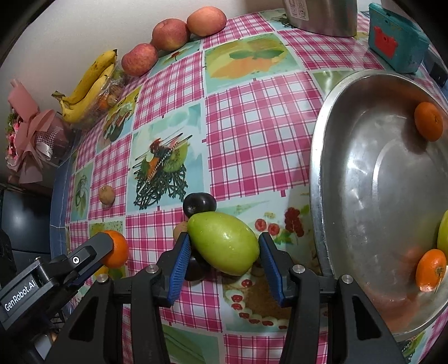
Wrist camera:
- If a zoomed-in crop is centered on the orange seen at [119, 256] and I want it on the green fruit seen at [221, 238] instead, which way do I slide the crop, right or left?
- right
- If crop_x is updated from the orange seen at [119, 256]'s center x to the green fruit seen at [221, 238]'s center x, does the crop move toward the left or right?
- right
